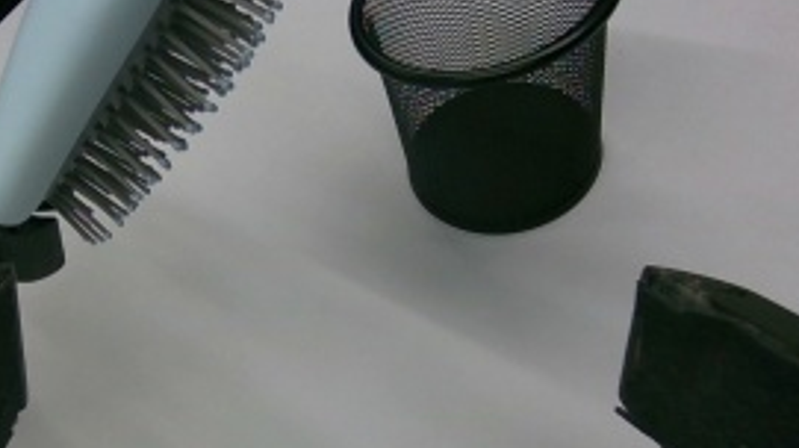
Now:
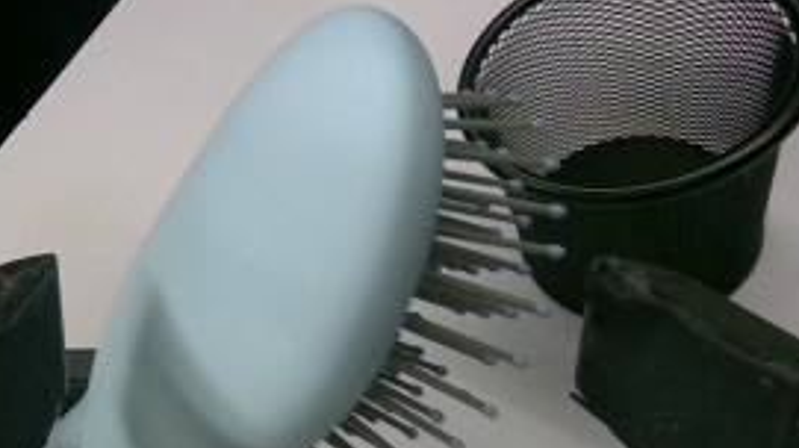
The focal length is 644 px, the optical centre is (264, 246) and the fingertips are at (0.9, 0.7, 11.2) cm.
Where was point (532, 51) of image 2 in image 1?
out of view
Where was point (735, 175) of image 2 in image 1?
[571, 56]
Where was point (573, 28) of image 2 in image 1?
out of view
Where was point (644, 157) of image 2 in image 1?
[510, 96]
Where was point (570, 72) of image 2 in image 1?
[445, 10]
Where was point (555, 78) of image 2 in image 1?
[434, 15]
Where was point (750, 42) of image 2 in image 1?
out of view
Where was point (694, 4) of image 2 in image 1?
out of view
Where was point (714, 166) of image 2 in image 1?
[553, 48]
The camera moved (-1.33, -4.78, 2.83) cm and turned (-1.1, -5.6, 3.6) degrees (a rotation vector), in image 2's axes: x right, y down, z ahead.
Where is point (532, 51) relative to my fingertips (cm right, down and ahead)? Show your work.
Same point in image 1: out of view, so can't triangulate
Depth ~ 21.9 cm
Right of the camera = (x - centre x) * depth / focal length = (532 - 264) * 21.9 / 644 = 9.1 cm
Down from the camera = (y - centre y) * depth / focal length = (51 - 246) * 21.9 / 644 = -6.6 cm
From the fingertips = (right, down, depth) - fingertips = (9.1, -6.6, 21.9) - (0.9, 0.7, 11.2) = (8.2, -7.3, 10.7) cm
Between the fingers? no
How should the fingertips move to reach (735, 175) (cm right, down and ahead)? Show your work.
Same point in image 1: (571, 56)
Lens distortion: small
Corrected for the turn = (571, 56) rotated by (1.1, 5.6, -3.6) degrees = (641, 10)
Disparity in y = 10 - 175 = -165 px
Pixels from centre = 10 - 246 = -236 px
Depth = (focal length * move down - pixels from centre * move ahead) / disparity = (644 * (-4.78) - (-236) * 2.83) / (-165) = (-3078.32 - (-667.88)) / (-165) = -2410.44 / (-165) = 14.6 cm
Right of the camera = (x - centre x) * depth / focal length = (735 - 264) * 14.6 / 644 = 10.7 cm
Down from the camera = (y - centre y) * depth / focal length = (175 - 246) * 14.6 / 644 = -1.6 cm
From the fingertips = (right, down, depth) - fingertips = (10.7, -1.6, 14.6) - (0.9, 0.7, 11.2) = (9.8, -2.3, 3.4) cm
Between the fingers? no
